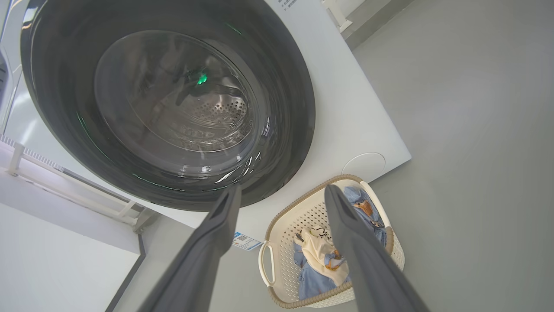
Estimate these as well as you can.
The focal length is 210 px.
Which one is more distant from the lens: pixel (223, 286) or pixel (206, 167)?
That would be pixel (223, 286).

how far away is pixel (336, 16) from the camera in this shot
A rough figure will do.
Depth: 43 in.

Depth estimate for pixel (282, 255), please. A rough figure will do.
Around 22 in.

Quick one: depth of pixel (348, 34)? A rough figure will do.
I'd estimate 41 in.

